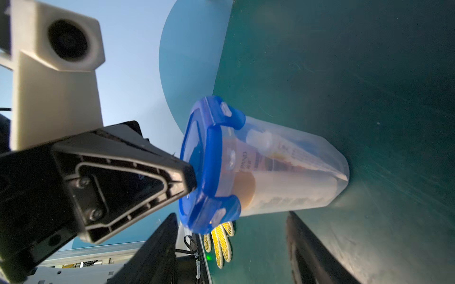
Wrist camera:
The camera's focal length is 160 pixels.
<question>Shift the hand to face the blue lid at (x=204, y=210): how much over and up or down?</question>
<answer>15 millimeters to the left, 5 millimeters up</answer>
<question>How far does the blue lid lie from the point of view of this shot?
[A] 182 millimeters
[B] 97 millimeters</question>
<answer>B</answer>
